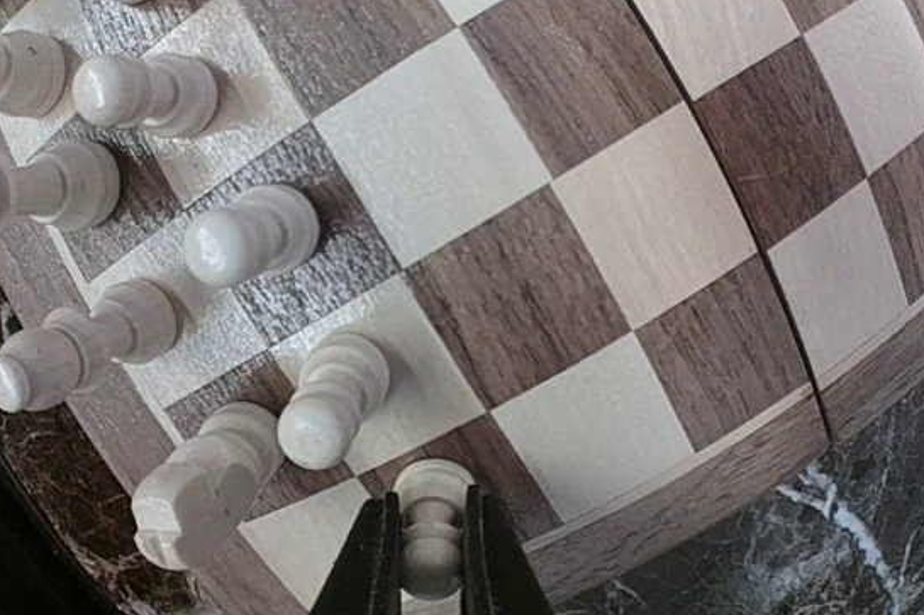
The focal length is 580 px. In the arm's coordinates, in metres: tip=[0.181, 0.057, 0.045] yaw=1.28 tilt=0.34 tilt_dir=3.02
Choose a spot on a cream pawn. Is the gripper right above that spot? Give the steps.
Cream pawn: at (436, 493)
Where the gripper would land: (434, 487)
Gap right in the picture ≈ 0.001 m
Gap up in the picture ≈ 0.007 m
Picture right, in the arm's axes = (cos(yaw), sin(yaw)) = (cos(1.28), sin(1.28)) = (0.287, 0.958)
Picture up, in the arm's axes = (-sin(yaw), cos(yaw)) = (-0.958, 0.287)
Move = gap right × picture right + gap up × picture up = 0.001 × (0.287, 0.958) + 0.007 × (-0.958, 0.287) = (-0.006, 0.003) m
Target = tip + move = (0.181, 0.057) + (-0.006, 0.003) = (0.175, 0.060) m
Length of the move = √((-0.006)² + 0.003²) = 0.007 m
Lined up (within 0.02 m)? 0.007 < 0.02, so yes
